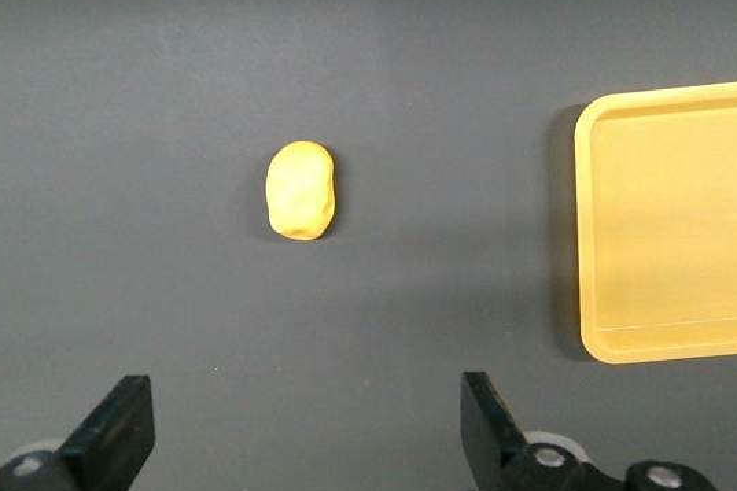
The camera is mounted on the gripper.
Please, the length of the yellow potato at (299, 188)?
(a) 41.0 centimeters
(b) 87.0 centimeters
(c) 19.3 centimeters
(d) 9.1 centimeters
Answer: d
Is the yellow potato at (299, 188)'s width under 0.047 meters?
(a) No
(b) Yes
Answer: a
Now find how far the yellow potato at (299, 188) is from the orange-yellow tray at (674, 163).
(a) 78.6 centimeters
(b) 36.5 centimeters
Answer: b
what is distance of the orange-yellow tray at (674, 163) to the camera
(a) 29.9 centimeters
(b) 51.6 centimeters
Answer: b
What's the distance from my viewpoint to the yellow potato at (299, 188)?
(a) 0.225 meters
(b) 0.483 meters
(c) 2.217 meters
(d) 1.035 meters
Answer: b
